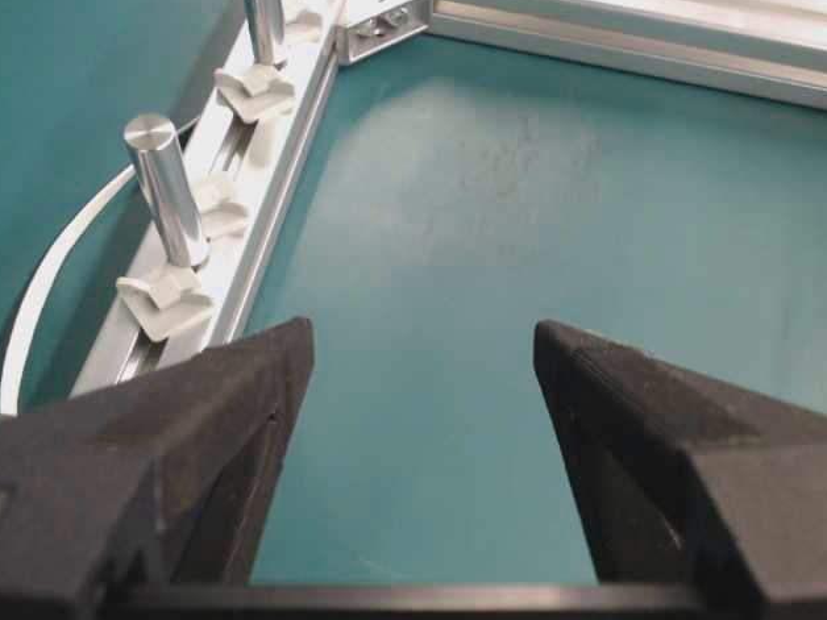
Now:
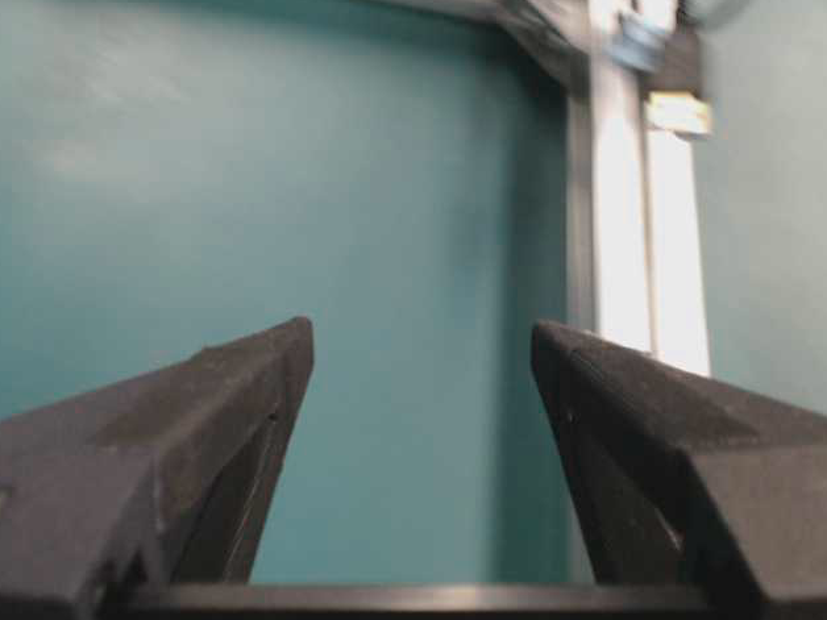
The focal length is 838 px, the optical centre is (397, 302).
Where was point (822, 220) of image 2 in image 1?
out of view
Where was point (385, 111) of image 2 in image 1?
[799, 203]
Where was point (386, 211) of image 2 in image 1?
[811, 305]
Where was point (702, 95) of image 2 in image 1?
out of view
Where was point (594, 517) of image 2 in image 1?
on the gripper
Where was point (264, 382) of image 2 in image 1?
on the gripper
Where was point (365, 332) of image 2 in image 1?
hidden
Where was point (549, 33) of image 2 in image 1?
out of view
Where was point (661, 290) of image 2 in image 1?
out of view
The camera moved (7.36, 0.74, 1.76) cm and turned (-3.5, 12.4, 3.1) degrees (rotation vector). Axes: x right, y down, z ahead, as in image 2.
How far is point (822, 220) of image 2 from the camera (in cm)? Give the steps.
Same point in image 1: out of view, so can't triangulate
Estimated depth ≈ 30.8 cm
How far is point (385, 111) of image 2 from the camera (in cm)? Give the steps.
Same point in image 1: (799, 203)
Lens distortion: small
Corrected for the turn = (799, 203) rotated by (3.5, -12.4, -3.1) degrees = (590, 144)
Shift in x = 590 - 385 = 205 px
Pixels from centre = 590 - 397 = 193 px
Depth = (focal length × move right - pixels from centre × move ahead) / shift = (838 × 7.36 - 193 × 1.76) / 205 = (6167.68 - 339.68) / 205 = 5828 / 205 = 28.4 cm
